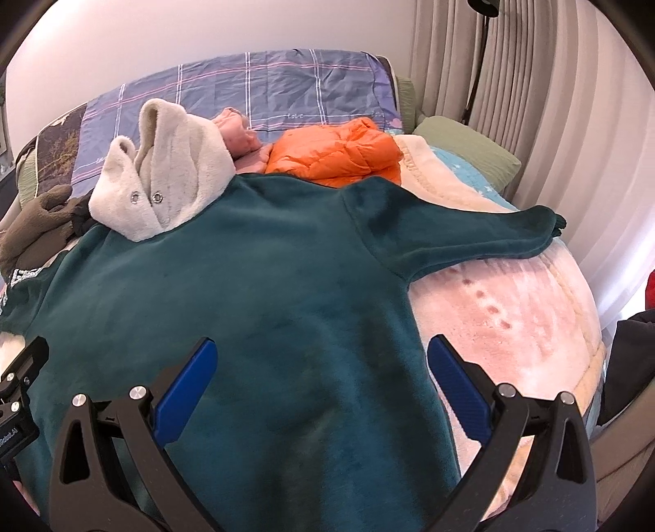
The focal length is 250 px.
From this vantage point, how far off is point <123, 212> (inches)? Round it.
roughly 11 in
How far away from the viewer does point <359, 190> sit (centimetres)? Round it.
roughly 33 cm
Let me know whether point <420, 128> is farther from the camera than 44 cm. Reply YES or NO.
YES
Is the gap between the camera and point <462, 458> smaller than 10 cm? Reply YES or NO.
NO
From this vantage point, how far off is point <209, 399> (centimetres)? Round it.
roughly 17 cm
